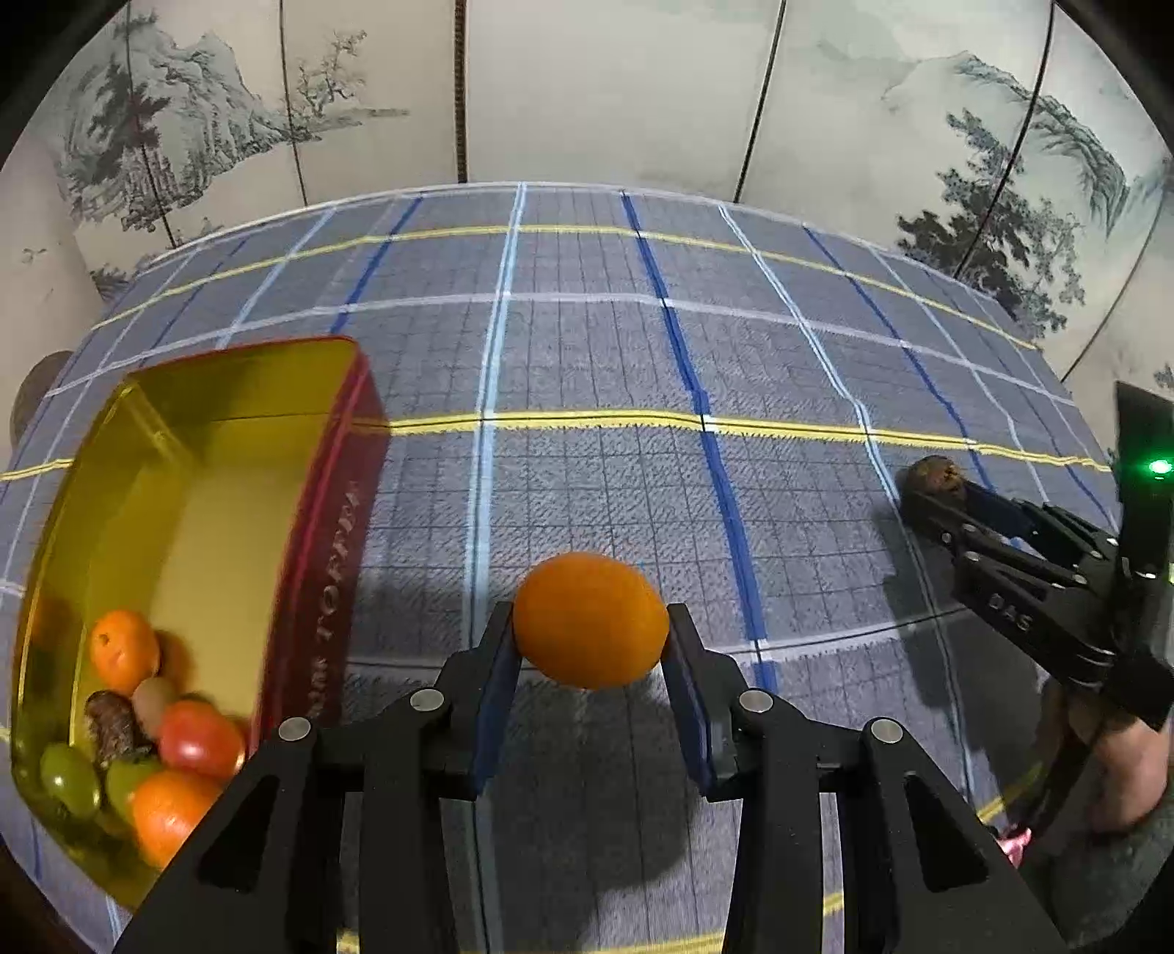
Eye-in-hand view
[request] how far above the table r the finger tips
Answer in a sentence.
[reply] The fingertips are 1.0in off the table.
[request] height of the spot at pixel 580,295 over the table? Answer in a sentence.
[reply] Measured up from the table, the spot at pixel 580,295 is at 0.0in.
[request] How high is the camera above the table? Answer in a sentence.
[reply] The camera is 6.0in above the table.
